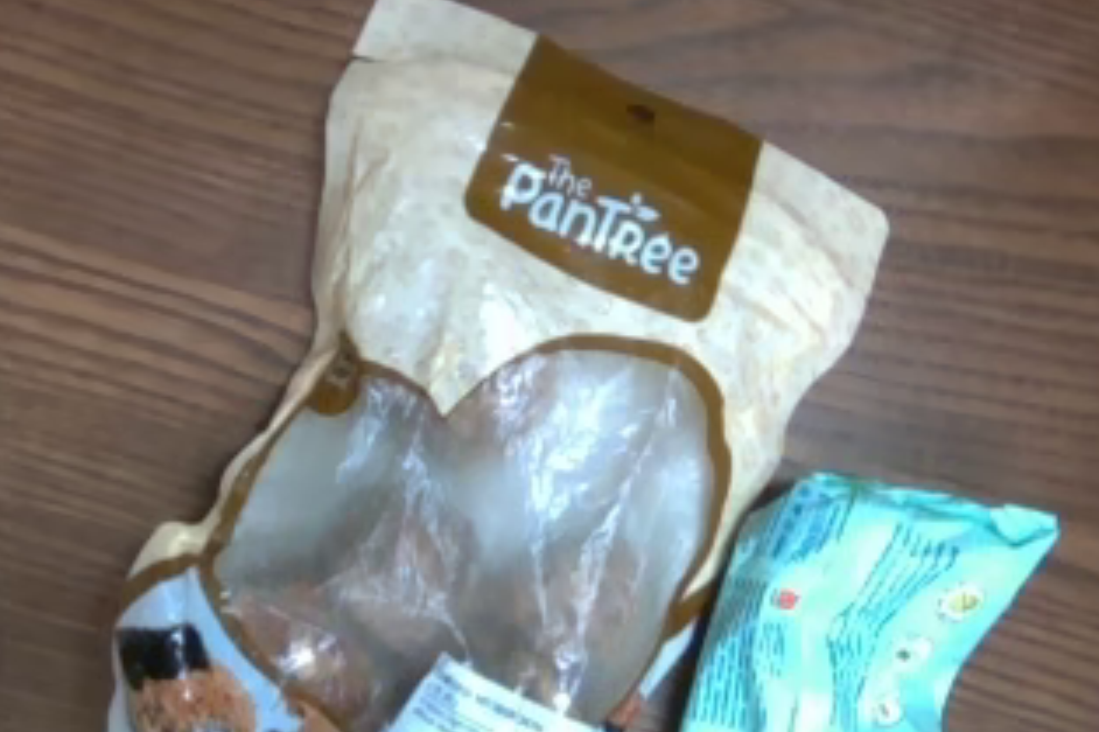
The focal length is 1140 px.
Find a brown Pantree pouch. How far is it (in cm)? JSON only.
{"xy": [400, 632], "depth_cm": 27.6}
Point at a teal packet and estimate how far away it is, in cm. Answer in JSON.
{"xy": [883, 572], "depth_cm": 28.6}
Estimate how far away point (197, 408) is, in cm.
30.6
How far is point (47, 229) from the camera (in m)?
0.30
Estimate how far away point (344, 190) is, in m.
0.29
